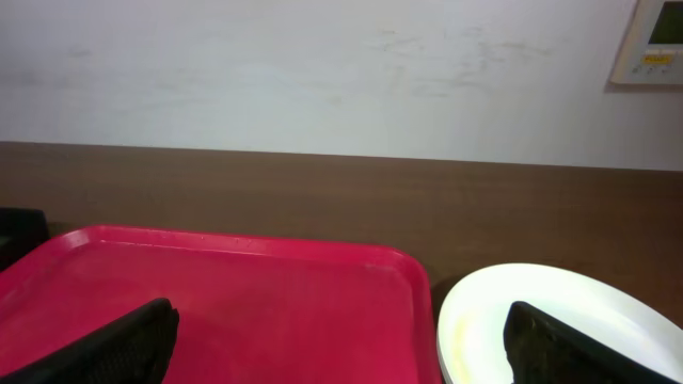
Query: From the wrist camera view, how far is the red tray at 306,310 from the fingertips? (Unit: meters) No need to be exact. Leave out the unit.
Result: 0.23
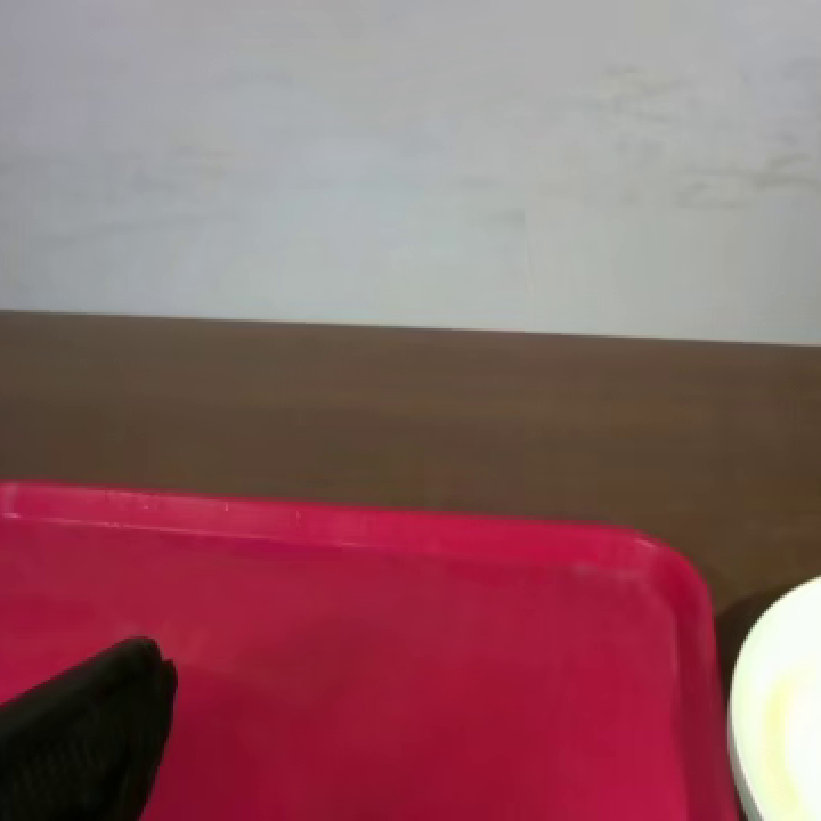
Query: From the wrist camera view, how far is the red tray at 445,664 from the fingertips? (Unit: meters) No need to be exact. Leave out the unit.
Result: 0.23
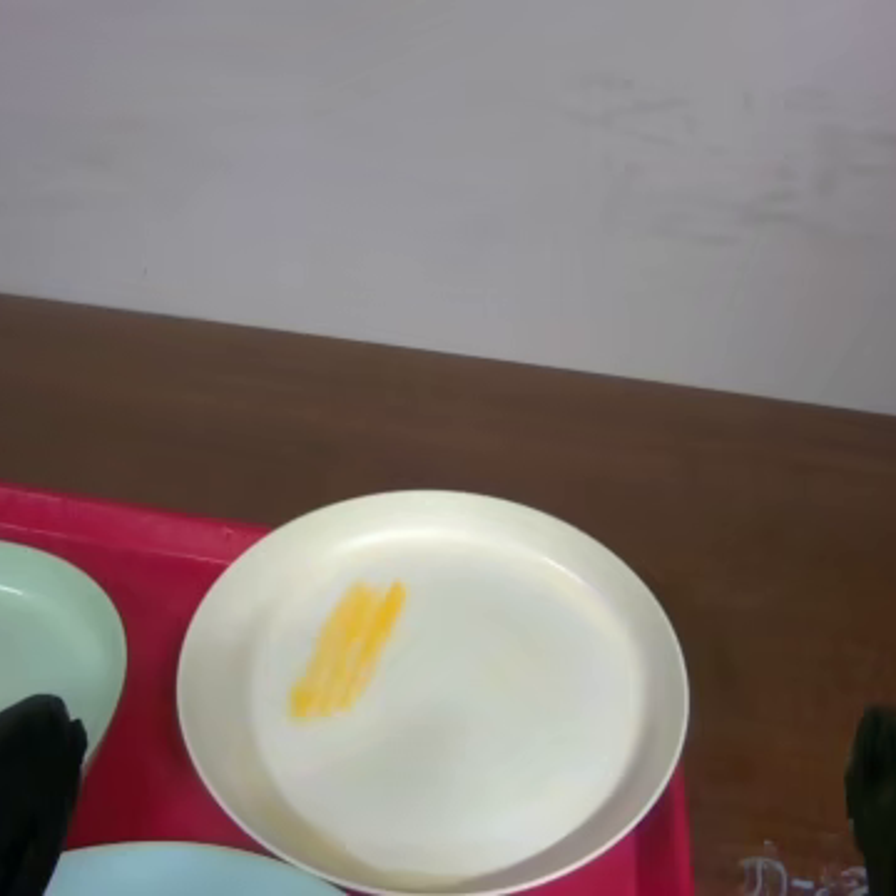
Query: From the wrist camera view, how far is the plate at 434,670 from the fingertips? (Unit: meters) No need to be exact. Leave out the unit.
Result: 0.23
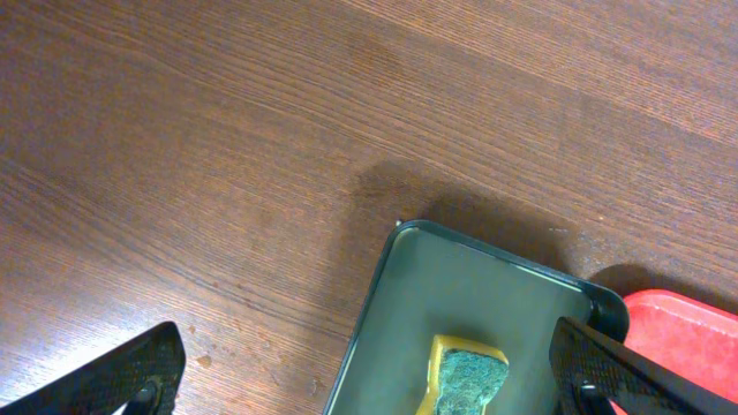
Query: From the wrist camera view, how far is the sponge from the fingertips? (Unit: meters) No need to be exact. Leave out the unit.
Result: 0.22
